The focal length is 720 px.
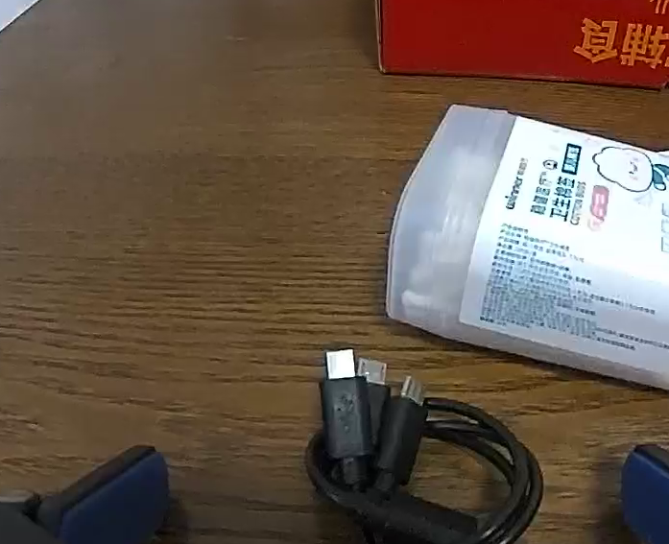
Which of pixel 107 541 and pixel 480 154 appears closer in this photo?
pixel 107 541

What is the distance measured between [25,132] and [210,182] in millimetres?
108

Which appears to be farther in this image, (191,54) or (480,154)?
(191,54)

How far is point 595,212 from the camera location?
16.1cm

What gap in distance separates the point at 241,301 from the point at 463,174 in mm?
76

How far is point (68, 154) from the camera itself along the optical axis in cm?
28.0

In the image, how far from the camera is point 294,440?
170mm

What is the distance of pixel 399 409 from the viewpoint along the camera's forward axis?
14.8 cm

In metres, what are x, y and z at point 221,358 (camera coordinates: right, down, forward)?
(-0.031, 0.023, 0.191)

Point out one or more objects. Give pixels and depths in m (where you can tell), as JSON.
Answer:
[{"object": "wooden table", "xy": [65, 211], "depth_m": 0.248}, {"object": "clear plastic box", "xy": [569, 249]}]

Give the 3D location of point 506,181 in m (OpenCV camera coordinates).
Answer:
(0.041, -0.022, 0.169)

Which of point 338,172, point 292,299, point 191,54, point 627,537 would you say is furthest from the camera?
point 191,54

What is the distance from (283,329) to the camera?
199 mm

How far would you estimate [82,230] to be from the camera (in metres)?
0.239

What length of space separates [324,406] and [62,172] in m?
0.173

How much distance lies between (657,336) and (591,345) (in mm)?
16

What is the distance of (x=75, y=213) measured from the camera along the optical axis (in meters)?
0.247

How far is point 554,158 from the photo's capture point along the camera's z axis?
0.177 metres
